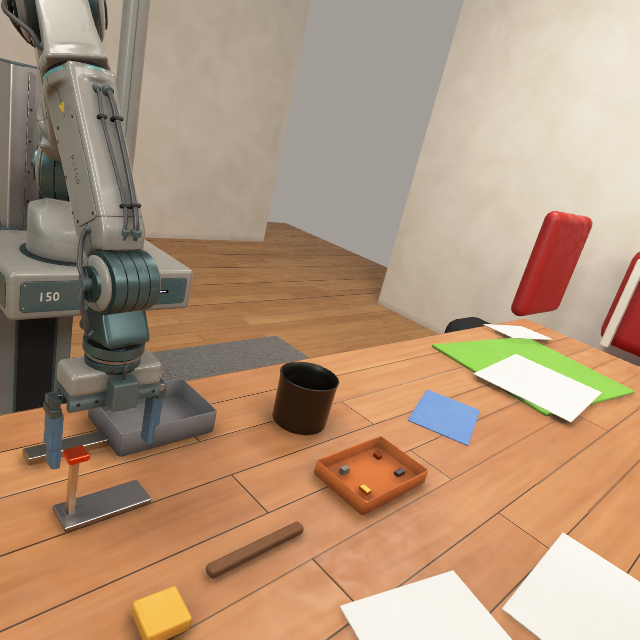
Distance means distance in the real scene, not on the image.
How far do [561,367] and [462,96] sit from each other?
2.904 m

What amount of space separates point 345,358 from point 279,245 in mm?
4677

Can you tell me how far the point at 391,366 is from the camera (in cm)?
142.6

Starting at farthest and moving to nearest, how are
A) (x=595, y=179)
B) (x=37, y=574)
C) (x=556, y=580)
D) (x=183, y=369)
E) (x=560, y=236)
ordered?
(x=595, y=179), (x=183, y=369), (x=560, y=236), (x=556, y=580), (x=37, y=574)

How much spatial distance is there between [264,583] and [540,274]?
6.702 ft

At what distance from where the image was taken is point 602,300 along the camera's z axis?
132.12 inches

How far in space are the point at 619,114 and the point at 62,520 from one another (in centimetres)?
369.0

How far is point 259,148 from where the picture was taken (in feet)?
17.718

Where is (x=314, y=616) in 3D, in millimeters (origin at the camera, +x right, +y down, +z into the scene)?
(-7, 366, 635)

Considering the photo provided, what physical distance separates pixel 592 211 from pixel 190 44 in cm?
355.2

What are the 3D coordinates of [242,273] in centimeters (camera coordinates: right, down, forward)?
(-68.7, -41.2, 456.4)

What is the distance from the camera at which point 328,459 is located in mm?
912

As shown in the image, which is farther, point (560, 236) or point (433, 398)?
point (560, 236)

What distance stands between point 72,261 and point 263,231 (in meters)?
5.018

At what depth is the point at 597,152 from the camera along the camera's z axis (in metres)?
3.307

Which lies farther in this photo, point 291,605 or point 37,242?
point 37,242

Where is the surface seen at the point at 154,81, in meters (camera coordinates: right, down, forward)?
(-1.418, -2.044, 4.410)

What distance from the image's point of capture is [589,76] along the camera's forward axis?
3.304 metres

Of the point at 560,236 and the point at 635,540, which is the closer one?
the point at 635,540

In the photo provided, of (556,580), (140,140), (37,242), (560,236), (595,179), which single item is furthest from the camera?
(140,140)

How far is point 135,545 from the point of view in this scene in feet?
2.203

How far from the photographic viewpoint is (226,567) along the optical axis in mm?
658

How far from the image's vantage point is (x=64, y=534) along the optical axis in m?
0.662
